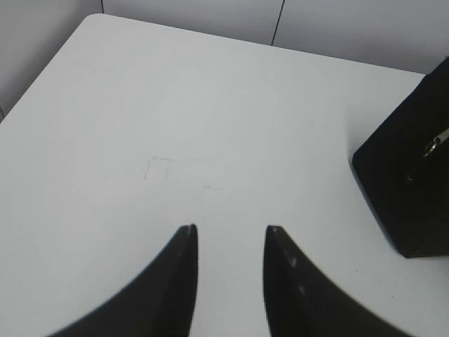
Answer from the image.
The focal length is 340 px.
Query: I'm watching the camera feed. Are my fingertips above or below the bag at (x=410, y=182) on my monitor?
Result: Below
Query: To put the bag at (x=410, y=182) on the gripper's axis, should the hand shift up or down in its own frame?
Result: Down
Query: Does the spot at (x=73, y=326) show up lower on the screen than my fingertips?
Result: Yes
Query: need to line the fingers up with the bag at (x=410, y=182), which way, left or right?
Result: Right
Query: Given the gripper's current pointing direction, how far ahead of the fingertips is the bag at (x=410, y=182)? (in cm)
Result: 24.7 centimeters
